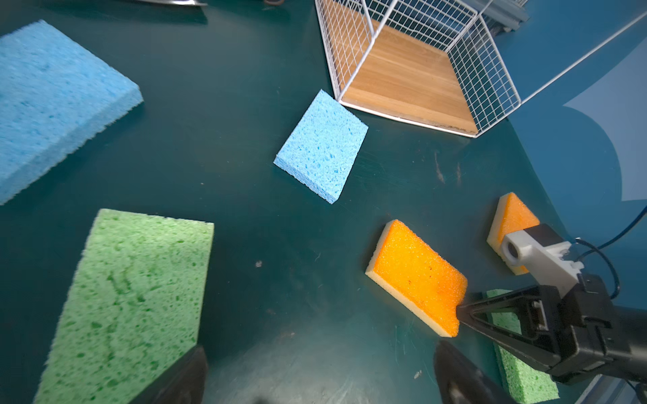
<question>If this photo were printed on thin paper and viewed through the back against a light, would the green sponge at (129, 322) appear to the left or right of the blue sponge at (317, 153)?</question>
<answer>right</answer>
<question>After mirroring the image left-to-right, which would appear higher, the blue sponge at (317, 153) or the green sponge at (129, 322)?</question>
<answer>the blue sponge</answer>
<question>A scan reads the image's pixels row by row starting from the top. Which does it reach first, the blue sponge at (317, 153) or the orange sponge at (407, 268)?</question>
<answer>the blue sponge</answer>
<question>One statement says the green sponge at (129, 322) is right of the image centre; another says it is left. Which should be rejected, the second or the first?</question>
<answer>the first</answer>
